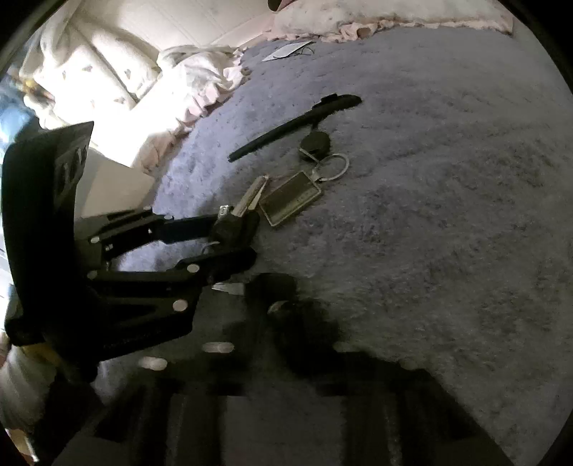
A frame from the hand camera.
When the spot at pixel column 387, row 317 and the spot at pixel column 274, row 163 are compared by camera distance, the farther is the spot at pixel column 274, row 163.
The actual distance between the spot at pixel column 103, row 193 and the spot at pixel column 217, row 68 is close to 339 mm.
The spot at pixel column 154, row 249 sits 241 mm from the camera.
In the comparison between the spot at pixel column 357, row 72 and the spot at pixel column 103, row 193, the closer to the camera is the spot at pixel column 357, row 72.
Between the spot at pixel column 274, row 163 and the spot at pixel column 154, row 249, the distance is 178 mm.
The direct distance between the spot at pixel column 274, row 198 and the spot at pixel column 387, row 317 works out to 114 mm.
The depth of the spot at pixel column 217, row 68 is 336 mm.
